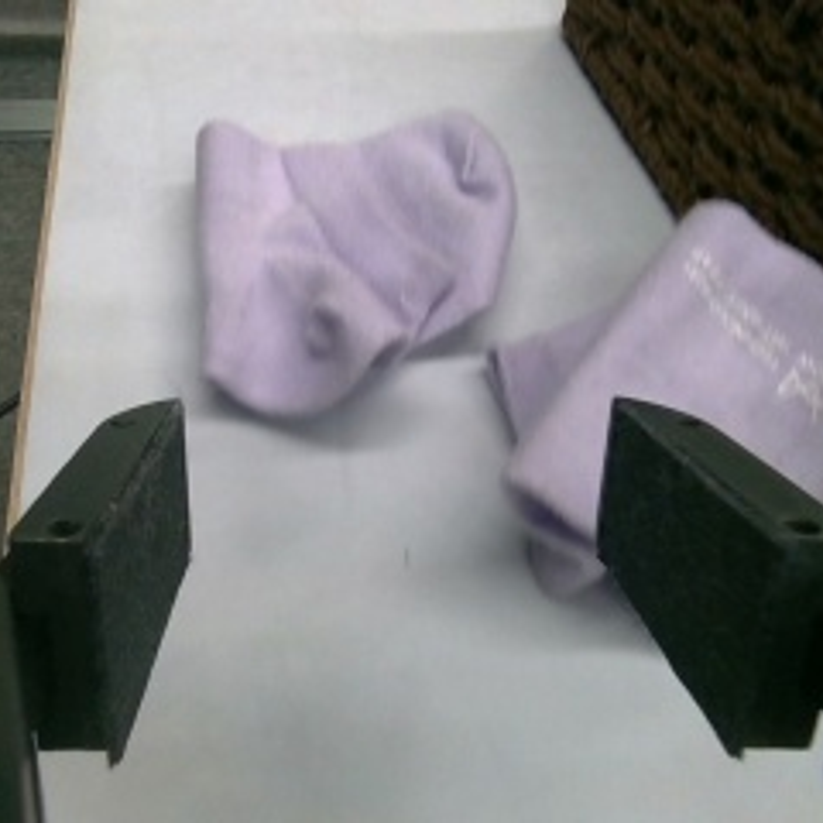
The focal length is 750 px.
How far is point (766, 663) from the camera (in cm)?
7.1
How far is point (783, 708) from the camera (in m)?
0.072
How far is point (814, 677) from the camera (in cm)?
7.0
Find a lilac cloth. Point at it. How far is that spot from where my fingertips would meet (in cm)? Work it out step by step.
Where the fingertips would meet: pixel (383, 461), depth ≈ 11.4 cm
Lilac cloth: pixel (351, 231), depth ≈ 21.9 cm
Ahead = object depth - fingertip depth = 21.9 - 11.4 = 10.5 cm
Right of the fingertips ≈ 0.0 cm
Down from the fingertips ≈ -6.0 cm
Straight-line distance = sqrt(ahead^2 + right^2 + down^2) = sqrt(10.5^2 + 0.0^2 + (-6.0)^2) = 12.1 cm
